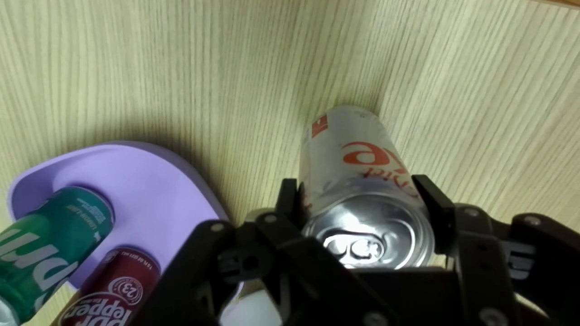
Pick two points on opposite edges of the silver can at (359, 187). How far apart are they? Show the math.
Physical size ~ 4.8 cm
Edges: (303, 192), (414, 184)
Size in the image = sqrt((414 - 303)**2 + (192 - 184)**2) = 111 px
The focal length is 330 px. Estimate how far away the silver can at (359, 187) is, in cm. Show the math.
Depth = focal length * physical size / size in the image = 330 * 4.8 / 111 = 14.3 cm
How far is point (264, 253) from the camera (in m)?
0.11
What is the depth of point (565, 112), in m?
0.22
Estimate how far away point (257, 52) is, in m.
0.22
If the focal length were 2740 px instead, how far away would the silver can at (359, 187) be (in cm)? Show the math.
Depth = focal length * physical size / size in the image = 2740 * 4.8 / 111 = 118.5 cm
